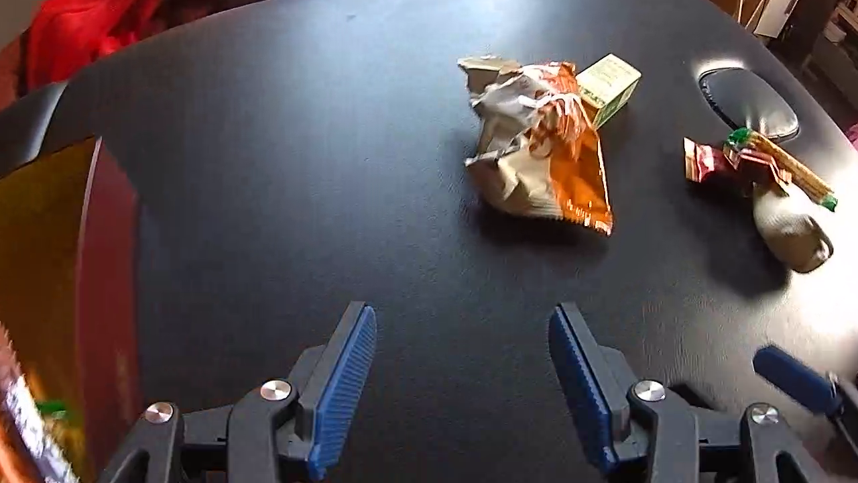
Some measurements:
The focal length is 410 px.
1. will need to grip the orange snack bag near <538, 164>, how wide is it
I need it in centimetres. Format: JSON
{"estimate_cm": 7.3}
2. Camera-to-orange snack bag near <538, 164> range, in centimetres? Format: JSON
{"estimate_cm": 22.3}
